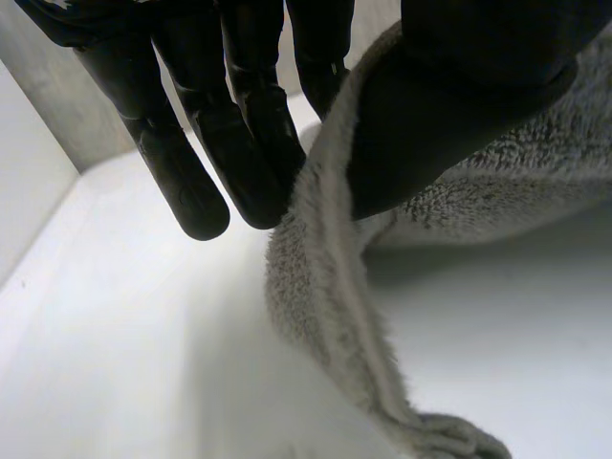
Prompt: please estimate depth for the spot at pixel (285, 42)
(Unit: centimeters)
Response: 59.7

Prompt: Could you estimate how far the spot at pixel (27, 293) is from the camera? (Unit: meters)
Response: 0.356

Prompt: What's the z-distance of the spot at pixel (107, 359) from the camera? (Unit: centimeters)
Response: 25.5

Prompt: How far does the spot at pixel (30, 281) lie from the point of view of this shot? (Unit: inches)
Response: 14.7

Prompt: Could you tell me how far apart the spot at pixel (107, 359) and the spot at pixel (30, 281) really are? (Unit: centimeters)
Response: 18.7

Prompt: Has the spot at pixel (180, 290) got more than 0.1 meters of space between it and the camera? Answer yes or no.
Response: yes

